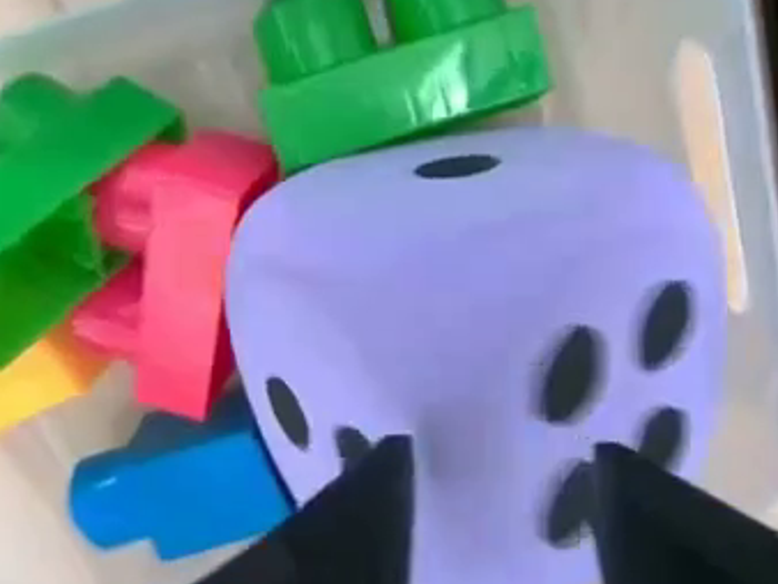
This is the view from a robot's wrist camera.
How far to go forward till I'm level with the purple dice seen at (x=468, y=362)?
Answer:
0.3 inches
